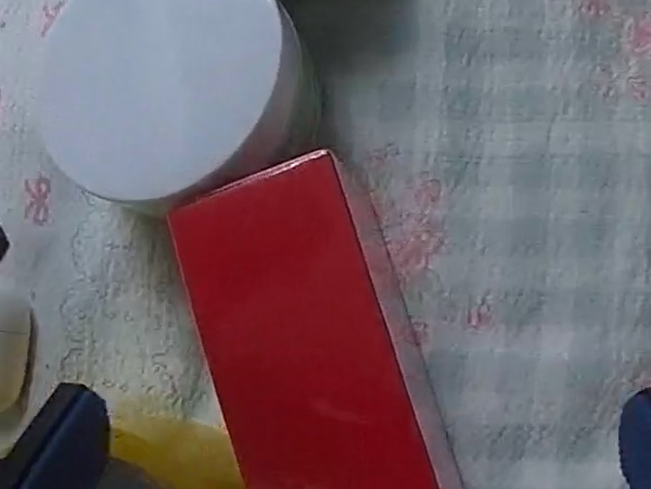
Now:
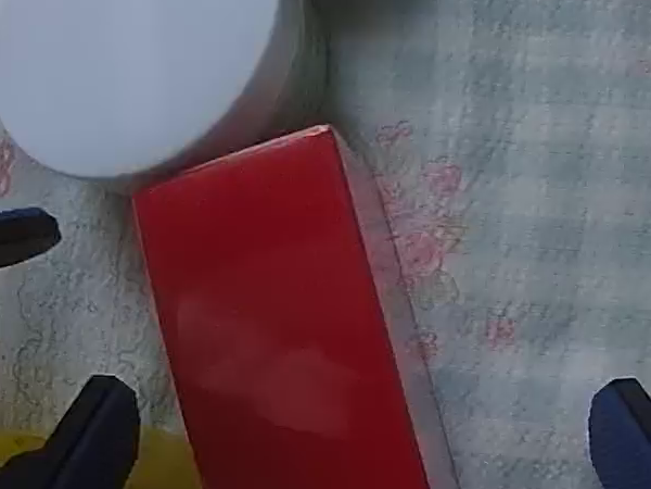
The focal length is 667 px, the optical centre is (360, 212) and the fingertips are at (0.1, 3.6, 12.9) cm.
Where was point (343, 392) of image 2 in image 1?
[349, 379]
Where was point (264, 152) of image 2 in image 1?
[273, 175]
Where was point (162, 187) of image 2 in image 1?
[187, 209]
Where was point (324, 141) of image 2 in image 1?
[324, 164]
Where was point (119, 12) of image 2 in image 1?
[148, 63]
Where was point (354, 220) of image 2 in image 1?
[352, 230]
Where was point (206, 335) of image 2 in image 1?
[232, 335]
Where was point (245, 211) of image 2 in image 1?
[261, 224]
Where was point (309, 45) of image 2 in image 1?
[307, 83]
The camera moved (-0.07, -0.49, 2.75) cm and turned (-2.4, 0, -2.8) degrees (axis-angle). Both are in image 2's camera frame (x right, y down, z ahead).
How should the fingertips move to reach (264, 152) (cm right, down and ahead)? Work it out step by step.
In image 1: (273, 175)
Lens distortion: too large to triangulate
Depth by eye ≈ 11.7 cm
Right of the camera = (x − centre x) × depth ÷ focal length = (264 − 360) × 11.7 ÷ 667 = -1.7 cm
Down from the camera = (y − centre y) × depth ÷ focal length = (152 − 212) × 11.7 ÷ 667 = -1.1 cm
Offset = (right, down, depth) − fingertips = (-1.7, -1.1, 11.7) − (0.1, 3.6, 12.9) = (-1.8, -4.7, -1.2) cm
Between the fingers? no
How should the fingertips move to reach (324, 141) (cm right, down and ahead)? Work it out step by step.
In image 1: (324, 164)
Lens distortion: small
Corrected for the turn = (324, 164) rotated by (2.4, 0, 2.8) degrees = (327, 134)
Disparity in y = 134 − 141 = -7 px, too small to triangulate
Depth by eye ≈ 11.5 cm
Right of the camera = (x − centre x) × depth ÷ focal length = (324 − 360) × 11.5 ÷ 667 = -0.6 cm
Down from the camera = (y − centre y) × depth ÷ focal length = (141 − 212) × 11.5 ÷ 667 = -1.2 cm
Offset = (right, down, depth) − fingertips = (-0.6, -1.2, 11.5) − (0.1, 3.6, 12.9) = (-0.7, -4.8, -1.4) cm
Between the fingers? no
